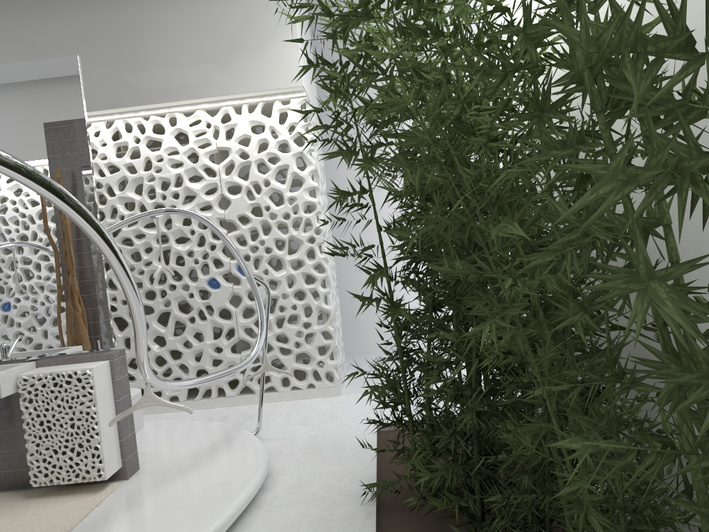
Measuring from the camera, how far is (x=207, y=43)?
5915 millimetres

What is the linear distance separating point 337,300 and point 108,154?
2.99m

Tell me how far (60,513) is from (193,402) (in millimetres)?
2877

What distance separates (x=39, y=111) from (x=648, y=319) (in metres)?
3.91

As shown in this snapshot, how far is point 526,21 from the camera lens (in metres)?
1.70

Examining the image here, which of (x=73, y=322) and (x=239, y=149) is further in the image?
(x=239, y=149)

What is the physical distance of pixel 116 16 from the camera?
594cm

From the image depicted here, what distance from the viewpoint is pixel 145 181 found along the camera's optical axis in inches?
252

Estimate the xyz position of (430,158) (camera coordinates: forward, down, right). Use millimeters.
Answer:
(1512, -265, 187)

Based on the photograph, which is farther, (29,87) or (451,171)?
(29,87)

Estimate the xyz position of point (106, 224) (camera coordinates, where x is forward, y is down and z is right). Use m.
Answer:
(6.42, -0.43, -2.60)

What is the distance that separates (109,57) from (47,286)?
282cm

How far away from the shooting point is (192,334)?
21.2 feet

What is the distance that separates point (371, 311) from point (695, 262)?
762 cm

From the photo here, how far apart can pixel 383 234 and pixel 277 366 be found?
2377 mm

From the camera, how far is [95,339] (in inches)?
164

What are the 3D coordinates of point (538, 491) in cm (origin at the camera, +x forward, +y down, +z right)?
(239, 88, 71)

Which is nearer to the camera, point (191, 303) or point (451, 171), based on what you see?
point (451, 171)

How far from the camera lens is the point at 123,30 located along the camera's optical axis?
594cm

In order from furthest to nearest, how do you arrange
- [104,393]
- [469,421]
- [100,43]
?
[100,43], [104,393], [469,421]

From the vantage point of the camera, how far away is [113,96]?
5969 millimetres

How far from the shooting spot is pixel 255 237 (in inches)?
296

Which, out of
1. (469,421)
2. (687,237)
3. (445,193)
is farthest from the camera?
(445,193)
